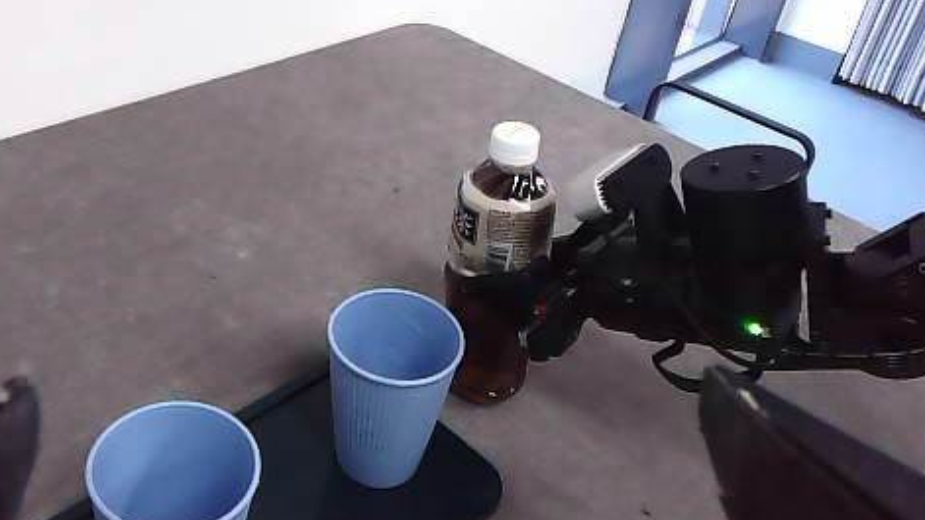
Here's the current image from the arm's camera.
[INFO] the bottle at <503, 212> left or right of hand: right
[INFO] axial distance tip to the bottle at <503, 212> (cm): 41.1
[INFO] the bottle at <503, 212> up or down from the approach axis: down
